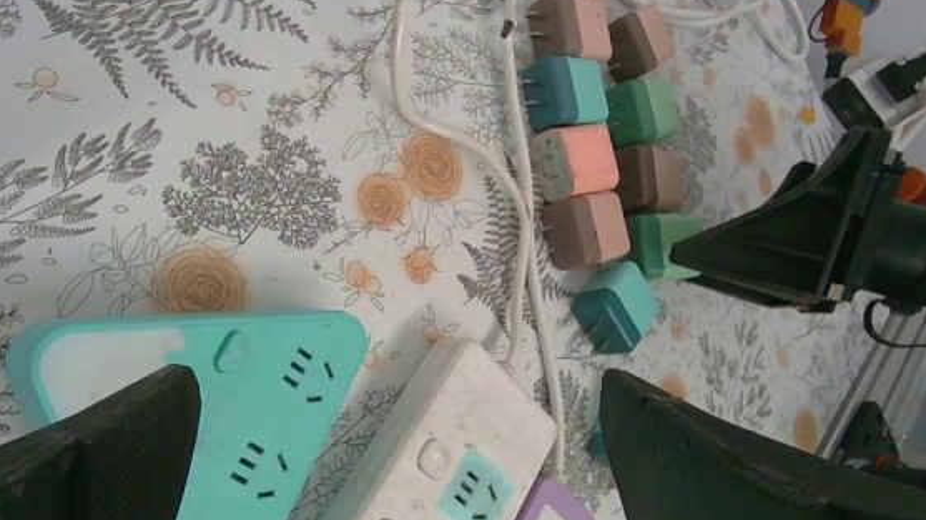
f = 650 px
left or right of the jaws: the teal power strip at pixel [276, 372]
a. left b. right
a. left

